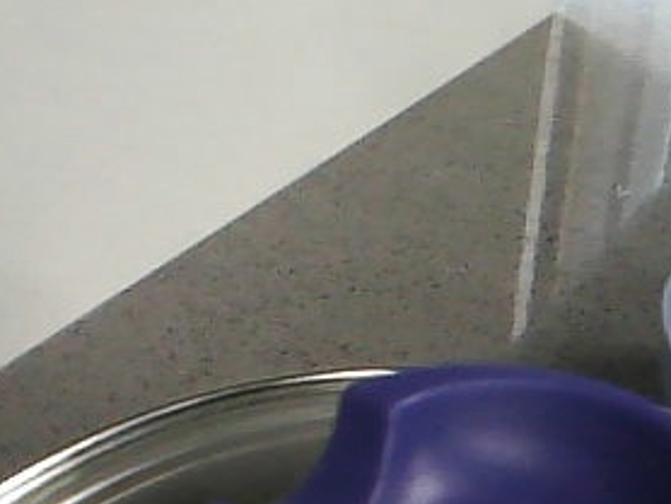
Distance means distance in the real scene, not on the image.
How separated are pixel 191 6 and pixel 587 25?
34.0cm

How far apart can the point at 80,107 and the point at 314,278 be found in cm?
11.5

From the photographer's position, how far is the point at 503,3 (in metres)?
0.684

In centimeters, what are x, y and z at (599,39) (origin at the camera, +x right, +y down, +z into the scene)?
(15.9, -12.8, 70.7)

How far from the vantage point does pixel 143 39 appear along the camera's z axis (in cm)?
44.2

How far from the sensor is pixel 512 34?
703 mm

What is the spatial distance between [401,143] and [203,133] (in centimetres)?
12.8

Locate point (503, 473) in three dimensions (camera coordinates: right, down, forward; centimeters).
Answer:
(1.9, 2.5, 13.4)

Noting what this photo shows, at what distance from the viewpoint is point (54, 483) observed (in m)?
0.198

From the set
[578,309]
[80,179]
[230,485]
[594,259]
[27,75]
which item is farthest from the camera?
[594,259]

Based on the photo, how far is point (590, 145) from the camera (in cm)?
59.3

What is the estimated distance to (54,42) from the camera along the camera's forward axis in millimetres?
408

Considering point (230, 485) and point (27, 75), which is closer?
point (230, 485)

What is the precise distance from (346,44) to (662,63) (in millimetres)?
223

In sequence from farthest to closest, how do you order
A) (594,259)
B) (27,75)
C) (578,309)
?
(594,259) > (578,309) > (27,75)

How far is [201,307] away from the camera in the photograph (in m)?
0.466

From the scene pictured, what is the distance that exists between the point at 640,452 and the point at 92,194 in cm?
34.3

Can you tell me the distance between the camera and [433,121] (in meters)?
0.608

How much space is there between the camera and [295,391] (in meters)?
0.214

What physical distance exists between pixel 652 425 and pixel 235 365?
0.314 meters

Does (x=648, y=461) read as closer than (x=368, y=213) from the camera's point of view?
Yes

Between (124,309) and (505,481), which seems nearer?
(505,481)

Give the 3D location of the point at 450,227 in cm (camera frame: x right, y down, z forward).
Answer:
(5.0, -1.1, 52.3)
